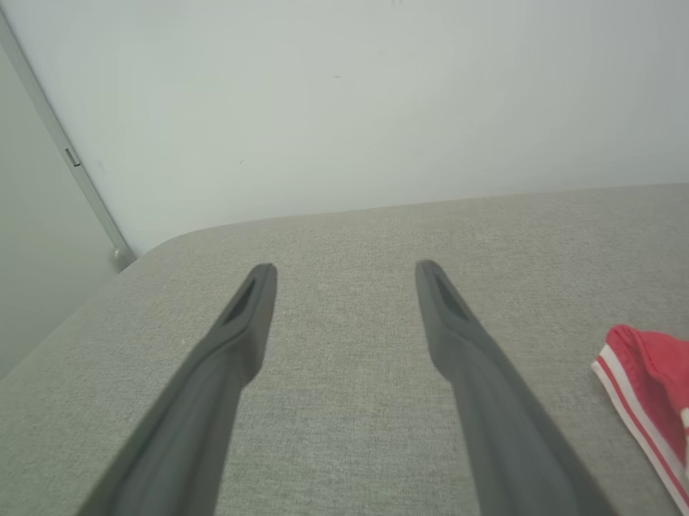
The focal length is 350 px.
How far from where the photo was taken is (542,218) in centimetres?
36.3

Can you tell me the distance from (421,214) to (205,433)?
0.39 metres

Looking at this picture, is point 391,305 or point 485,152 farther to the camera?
point 485,152

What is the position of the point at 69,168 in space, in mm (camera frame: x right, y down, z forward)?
(-554, -181, 717)

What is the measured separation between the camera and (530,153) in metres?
0.57

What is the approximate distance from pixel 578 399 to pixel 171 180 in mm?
761

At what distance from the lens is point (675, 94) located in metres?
0.48

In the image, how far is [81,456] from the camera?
9.11 inches

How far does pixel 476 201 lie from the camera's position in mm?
444

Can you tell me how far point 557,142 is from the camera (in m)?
0.55

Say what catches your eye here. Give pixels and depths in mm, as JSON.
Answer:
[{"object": "pale wall", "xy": [408, 94], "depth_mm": 557}]

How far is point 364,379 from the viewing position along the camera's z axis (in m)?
0.23

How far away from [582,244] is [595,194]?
0.15 metres

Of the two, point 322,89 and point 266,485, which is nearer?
point 266,485

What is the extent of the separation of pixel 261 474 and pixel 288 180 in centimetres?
55.4

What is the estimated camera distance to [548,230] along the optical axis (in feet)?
1.11

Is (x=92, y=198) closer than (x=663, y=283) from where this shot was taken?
No

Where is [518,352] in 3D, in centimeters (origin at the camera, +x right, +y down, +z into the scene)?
(11.5, 6.3, 22.5)
